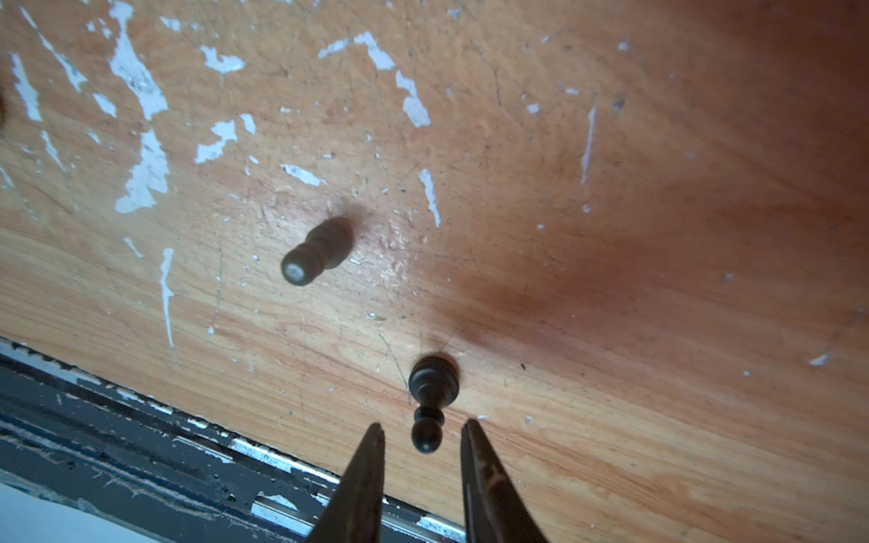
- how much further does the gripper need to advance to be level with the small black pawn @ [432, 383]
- 27 mm
